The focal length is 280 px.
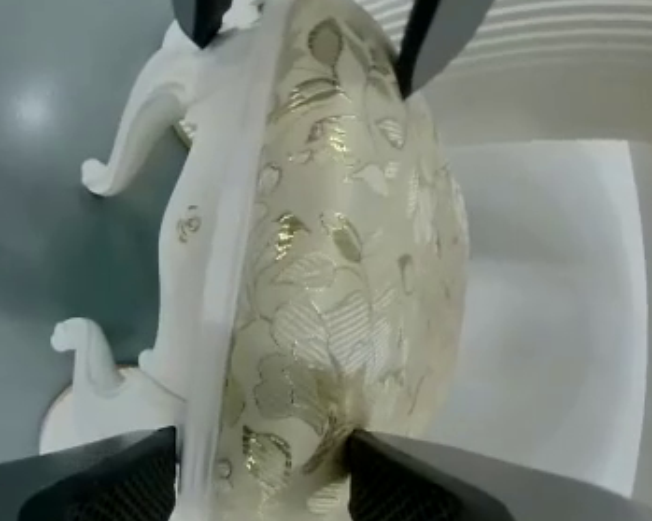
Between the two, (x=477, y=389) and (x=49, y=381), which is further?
(x=477, y=389)

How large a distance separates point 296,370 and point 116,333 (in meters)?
0.396

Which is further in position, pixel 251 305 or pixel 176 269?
pixel 176 269

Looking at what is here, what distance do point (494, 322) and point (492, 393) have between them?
0.130 m

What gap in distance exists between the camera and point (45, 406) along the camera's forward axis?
0.232 m

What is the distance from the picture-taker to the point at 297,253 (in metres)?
0.085

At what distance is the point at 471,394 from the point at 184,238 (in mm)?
551

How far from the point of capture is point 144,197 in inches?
14.46

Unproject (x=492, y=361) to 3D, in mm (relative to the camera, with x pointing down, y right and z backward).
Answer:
(173, 311, -480)

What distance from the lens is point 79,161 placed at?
0.283m

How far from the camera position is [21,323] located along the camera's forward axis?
0.717 feet

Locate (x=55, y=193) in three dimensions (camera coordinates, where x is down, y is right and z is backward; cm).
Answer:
(-10.1, -33.7, -25.8)

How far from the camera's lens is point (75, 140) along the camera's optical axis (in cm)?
27.7

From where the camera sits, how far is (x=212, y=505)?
0.063 m

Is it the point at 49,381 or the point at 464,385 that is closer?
the point at 49,381

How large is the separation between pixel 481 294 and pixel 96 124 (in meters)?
0.715

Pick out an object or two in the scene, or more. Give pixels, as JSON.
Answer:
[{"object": "stool", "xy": [337, 258]}]

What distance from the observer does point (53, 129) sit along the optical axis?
251 mm
